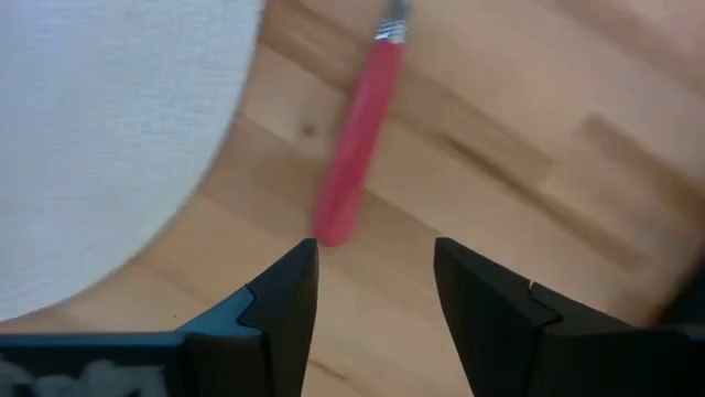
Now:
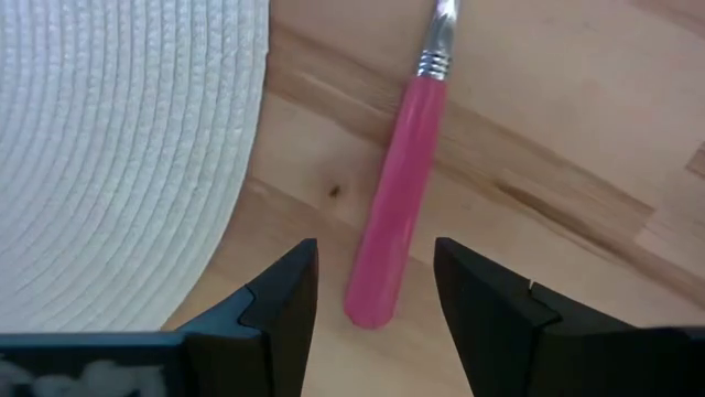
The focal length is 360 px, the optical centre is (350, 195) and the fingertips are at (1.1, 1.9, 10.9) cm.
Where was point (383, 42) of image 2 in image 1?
[354, 7]
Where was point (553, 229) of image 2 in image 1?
[478, 174]
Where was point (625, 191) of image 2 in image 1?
[535, 145]
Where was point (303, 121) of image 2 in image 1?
[288, 72]
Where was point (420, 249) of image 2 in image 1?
[375, 185]
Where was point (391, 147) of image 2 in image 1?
[356, 102]
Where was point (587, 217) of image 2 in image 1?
[505, 164]
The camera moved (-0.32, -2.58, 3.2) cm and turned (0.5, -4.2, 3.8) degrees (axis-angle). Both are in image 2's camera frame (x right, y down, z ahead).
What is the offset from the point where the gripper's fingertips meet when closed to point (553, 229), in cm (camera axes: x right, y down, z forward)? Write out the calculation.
Same point in image 1: (478, 174)
Lens distortion: small
Corrected for the turn = (478, 174) rotated by (-0.5, 4.2, -3.8) degrees = (507, 167)
Parallax in y = 167 − 229 = -62 px
Pixels from centre = 167 − 195 = -28 px
Depth = (focal length × move down − pixels from centre × move ahead) ÷ parallax = (360 × (-2.58) − (-28) × 3.2) ÷ (-62) = (-928.8 − (-89.6)) ÷ (-62) = -839.2 ÷ (-62) = 13.5 cm
Right of the camera = (x − centre x) × depth ÷ focal length = (553 − 350) × 13.5 ÷ 360 = 7.6 cm
Down from the camera = (y − centre y) × depth ÷ focal length = (229 − 195) × 13.5 ÷ 360 = 1.3 cm
From the fingertips = (right, down, depth) − fingertips = (7.6, 1.3, 13.5) − (1.1, 1.9, 10.9) = (6.5, -0.6, 2.6) cm
Would the fingertips close on that exact spot? no
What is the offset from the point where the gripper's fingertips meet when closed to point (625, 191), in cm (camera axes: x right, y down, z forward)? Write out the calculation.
Same point in image 1: (535, 145)
Lens distortion: small
Corrected for the turn = (535, 145) rotated by (-0.5, 4.2, -3.8) degrees = (566, 133)
Parallax in x = 566 − 625 = -59 px
Pixels from centre = 566 − 350 = 216 px
Depth = (focal length × move right − pixels from centre × move ahead) ÷ parallax = (360 × (-0.32) − 216 × 3.2) ÷ (-59) = (-115.2 − 691.2) ÷ (-59) = -806.4 ÷ (-59) = 13.7 cm
Right of the camera = (x − centre x) × depth ÷ focal length = (625 − 350) × 13.7 ÷ 360 = 10.5 cm
Down from the camera = (y − centre y) × depth ÷ focal length = (191 − 195) × 13.7 ÷ 360 = -0.2 cm
From the fingertips = (right, down, depth) − fingertips = (10.5, -0.2, 13.7) − (1.1, 1.9, 10.9) = (9.4, -2.1, 2.8) cm
Would the fingertips close on that exact spot? no
